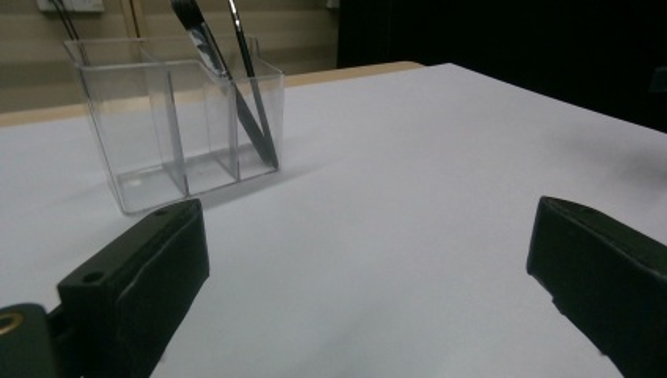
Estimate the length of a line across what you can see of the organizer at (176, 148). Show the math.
Actual size ≈ 12.5 cm
Opposite edges: (93, 129), (282, 74)
Apparent size = √((282 - 93)² + (129 - 74)²) = 197 px
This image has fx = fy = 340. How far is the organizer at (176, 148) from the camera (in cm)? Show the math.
Depth = focal length · actual size / apparent size = 340 · 12.5 / 197 = 21.6 cm
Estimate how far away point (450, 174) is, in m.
0.331
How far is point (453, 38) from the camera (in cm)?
121.5
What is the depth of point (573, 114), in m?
0.510
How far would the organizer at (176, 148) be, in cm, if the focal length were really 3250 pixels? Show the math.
Depth = focal length · actual size / apparent size = 3250 · 12.5 / 197 = 206.2 cm
